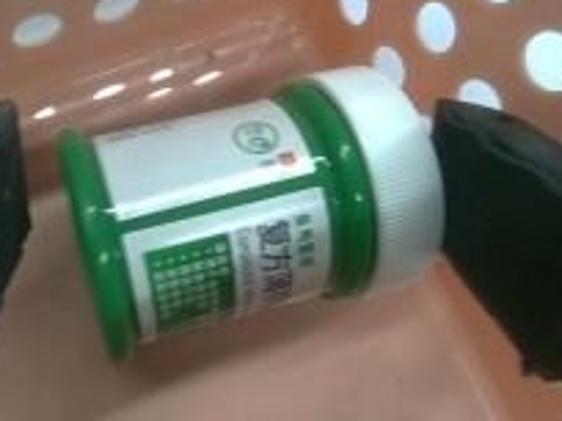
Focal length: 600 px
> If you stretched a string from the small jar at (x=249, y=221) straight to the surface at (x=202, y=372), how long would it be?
They're about 1.7 inches apart.
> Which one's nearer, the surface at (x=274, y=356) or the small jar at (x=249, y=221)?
The small jar at (x=249, y=221) is closest.
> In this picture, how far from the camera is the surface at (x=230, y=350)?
It's 4.7 inches away.
